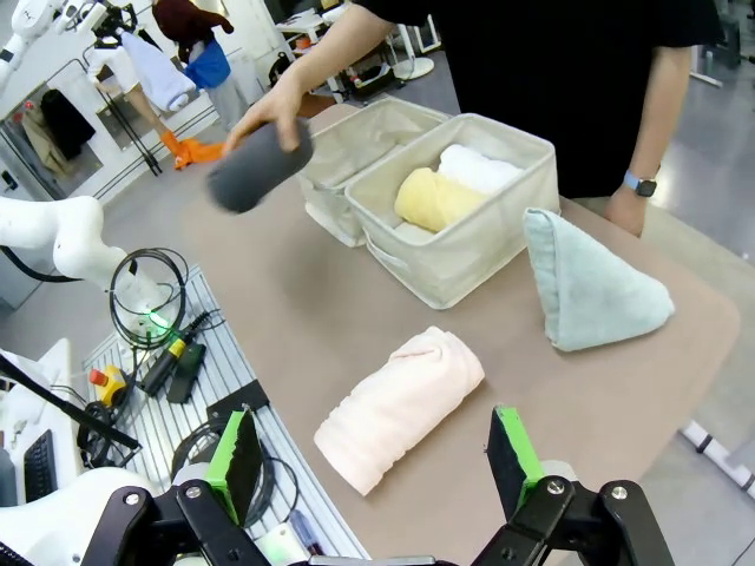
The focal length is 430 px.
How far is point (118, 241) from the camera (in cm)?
310.6
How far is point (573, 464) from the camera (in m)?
0.436
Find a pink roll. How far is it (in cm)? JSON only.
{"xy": [401, 405], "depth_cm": 47.2}
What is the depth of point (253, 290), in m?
0.795
